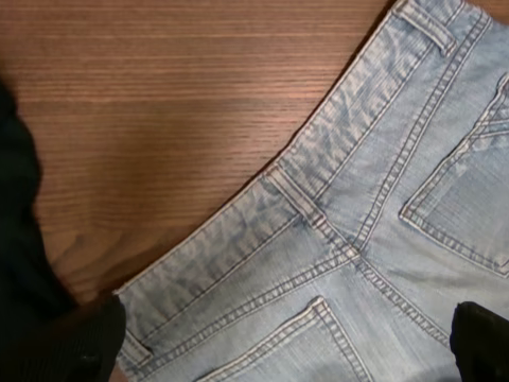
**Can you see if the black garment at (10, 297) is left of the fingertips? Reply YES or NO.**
YES

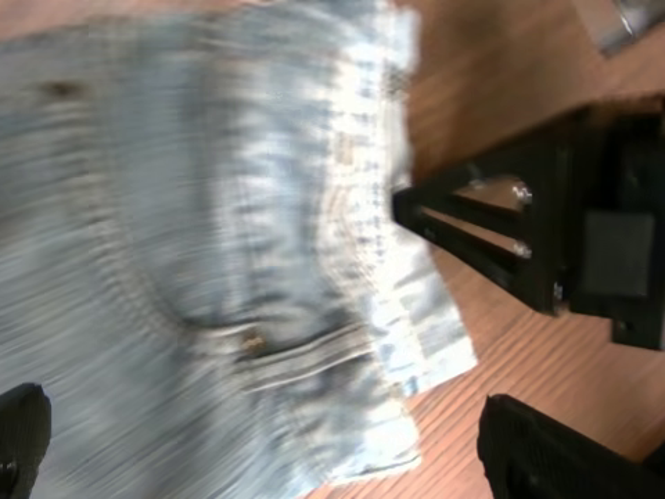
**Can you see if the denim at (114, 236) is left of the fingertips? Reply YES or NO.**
YES

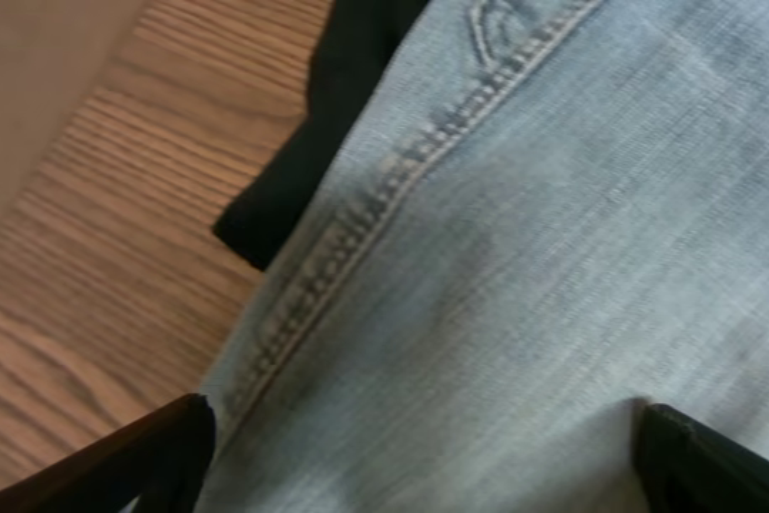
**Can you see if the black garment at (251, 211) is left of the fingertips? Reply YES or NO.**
YES

